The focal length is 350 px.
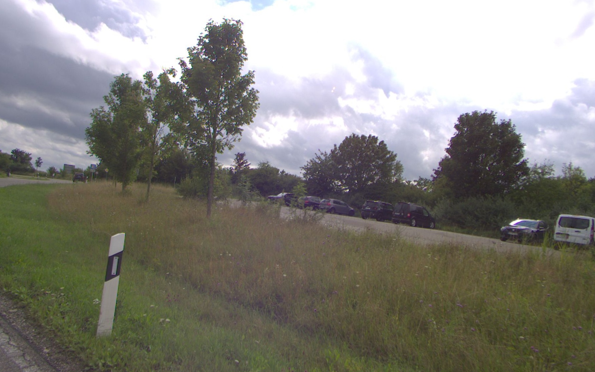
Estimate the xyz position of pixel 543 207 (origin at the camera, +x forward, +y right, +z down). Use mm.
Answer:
(30114, 20578, 1778)

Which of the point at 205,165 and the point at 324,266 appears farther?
the point at 205,165

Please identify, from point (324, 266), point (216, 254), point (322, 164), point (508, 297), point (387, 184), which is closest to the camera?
point (508, 297)

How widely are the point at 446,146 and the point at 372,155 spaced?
959cm

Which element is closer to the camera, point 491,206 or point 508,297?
point 508,297

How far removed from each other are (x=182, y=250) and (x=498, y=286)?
6401mm

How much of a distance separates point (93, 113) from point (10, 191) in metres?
6.31

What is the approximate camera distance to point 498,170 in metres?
32.2

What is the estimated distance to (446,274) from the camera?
6513mm

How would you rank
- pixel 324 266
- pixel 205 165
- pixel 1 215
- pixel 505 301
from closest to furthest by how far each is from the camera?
pixel 505 301 → pixel 324 266 → pixel 1 215 → pixel 205 165

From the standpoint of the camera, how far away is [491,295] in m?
5.46

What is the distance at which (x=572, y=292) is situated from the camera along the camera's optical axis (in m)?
5.81

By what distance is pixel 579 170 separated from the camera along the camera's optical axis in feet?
101

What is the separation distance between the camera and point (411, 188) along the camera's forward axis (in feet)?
134

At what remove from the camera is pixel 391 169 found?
42.4 meters

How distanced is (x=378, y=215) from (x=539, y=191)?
594 inches

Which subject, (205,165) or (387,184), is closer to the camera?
(205,165)

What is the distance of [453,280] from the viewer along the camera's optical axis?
5.61 meters

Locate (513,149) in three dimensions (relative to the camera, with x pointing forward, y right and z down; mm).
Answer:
(32855, 19579, -3189)

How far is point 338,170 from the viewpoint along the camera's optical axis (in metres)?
44.3

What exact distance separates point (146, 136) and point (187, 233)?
33.3 ft

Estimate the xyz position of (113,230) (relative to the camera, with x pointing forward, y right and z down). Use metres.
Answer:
(9.85, -5.29, 1.22)

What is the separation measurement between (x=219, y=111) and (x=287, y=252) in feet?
17.7
